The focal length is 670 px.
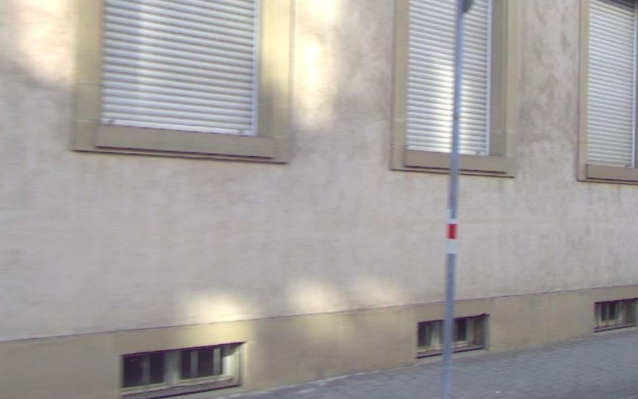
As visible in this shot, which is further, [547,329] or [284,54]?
[547,329]

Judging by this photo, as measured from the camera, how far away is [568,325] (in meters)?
7.63

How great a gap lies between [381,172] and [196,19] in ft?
6.70

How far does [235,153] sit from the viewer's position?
4914 mm

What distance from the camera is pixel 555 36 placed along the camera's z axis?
7421 mm

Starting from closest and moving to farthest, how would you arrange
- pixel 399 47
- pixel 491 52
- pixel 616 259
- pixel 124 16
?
1. pixel 124 16
2. pixel 399 47
3. pixel 491 52
4. pixel 616 259

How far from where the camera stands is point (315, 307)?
5409mm

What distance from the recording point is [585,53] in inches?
316

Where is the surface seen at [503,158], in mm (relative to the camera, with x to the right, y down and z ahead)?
(1804, -389, 6799)

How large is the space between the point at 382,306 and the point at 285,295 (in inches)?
41.5

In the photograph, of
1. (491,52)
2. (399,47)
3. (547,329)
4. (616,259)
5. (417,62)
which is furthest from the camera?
(616,259)

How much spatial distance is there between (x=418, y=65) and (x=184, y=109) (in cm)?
248

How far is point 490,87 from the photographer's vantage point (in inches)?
272

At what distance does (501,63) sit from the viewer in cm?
685

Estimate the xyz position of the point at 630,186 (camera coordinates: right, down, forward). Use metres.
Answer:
(3.71, -0.16, 8.41)

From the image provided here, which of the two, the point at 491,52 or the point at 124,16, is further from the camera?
the point at 491,52

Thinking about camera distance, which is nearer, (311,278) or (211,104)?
(211,104)

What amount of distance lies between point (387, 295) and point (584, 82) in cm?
387

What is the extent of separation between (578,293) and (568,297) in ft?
0.84

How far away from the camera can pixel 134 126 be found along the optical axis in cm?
464

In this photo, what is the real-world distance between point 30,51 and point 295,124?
2069mm

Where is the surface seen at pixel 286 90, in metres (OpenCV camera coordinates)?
(-0.26, -0.82, 5.19)

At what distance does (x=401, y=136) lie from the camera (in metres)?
5.94
